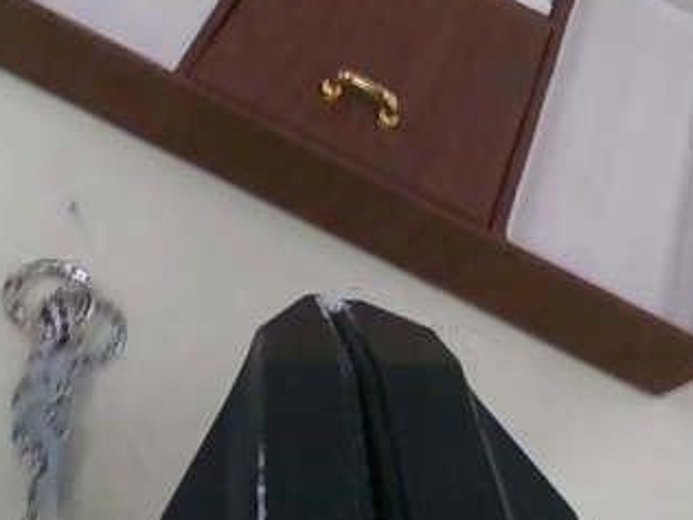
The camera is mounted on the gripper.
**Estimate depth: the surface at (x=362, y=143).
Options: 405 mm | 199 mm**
199 mm

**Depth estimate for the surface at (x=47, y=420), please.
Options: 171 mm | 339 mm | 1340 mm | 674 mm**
171 mm

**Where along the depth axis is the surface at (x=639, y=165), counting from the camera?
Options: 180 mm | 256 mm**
256 mm

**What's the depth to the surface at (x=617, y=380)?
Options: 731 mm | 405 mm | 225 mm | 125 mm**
225 mm

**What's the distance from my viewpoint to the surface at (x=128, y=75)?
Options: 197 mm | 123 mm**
197 mm

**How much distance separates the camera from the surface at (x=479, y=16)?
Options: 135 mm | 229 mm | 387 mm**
229 mm

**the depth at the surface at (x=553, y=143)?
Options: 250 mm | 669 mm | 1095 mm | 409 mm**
250 mm

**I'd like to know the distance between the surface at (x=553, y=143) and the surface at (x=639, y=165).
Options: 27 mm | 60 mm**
27 mm

